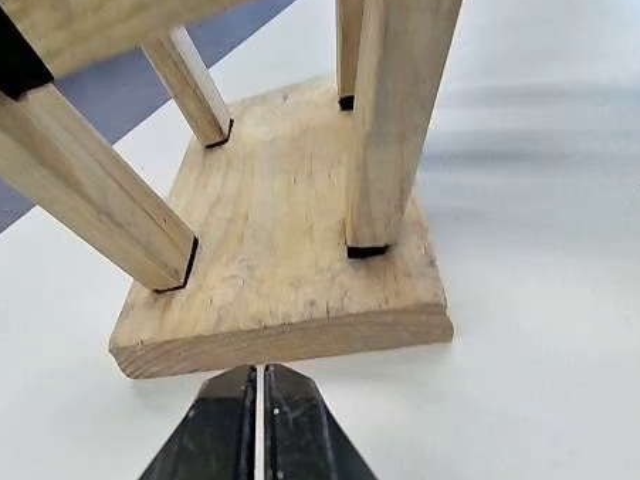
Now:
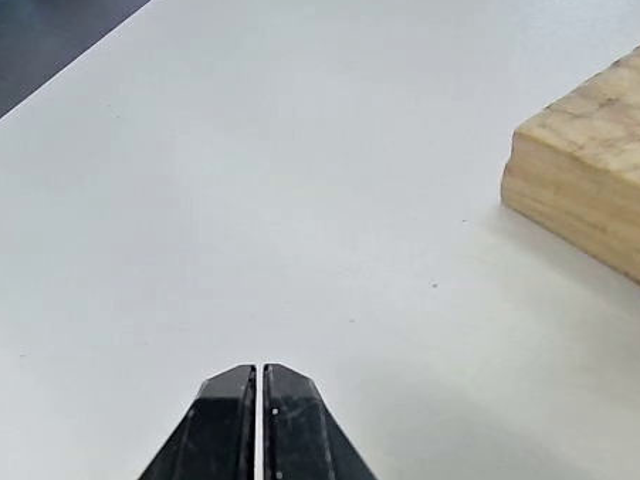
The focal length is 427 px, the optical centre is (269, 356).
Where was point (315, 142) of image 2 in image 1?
out of view
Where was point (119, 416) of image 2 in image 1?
out of view
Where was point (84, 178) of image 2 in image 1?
out of view
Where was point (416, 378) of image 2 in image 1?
out of view
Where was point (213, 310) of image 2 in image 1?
out of view
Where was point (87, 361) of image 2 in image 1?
out of view
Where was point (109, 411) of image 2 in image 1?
out of view
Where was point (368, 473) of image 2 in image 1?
on the gripper
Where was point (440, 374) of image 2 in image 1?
out of view
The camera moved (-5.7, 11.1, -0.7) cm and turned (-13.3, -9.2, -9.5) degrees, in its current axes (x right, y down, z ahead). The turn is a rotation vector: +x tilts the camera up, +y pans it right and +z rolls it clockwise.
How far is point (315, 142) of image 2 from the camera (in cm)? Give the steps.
Match in image 1: out of view, so can't triangulate
Estimated depth ~ 18.2 cm
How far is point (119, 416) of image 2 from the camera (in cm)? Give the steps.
Match in image 1: out of view, so can't triangulate
Estimated depth ~ 14.8 cm
